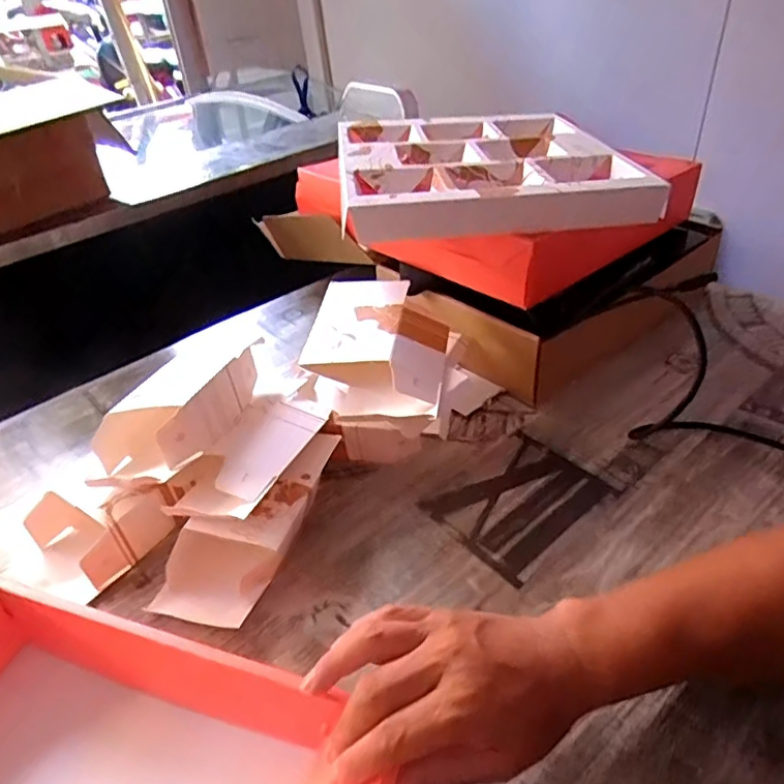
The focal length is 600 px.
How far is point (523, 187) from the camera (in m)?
0.67
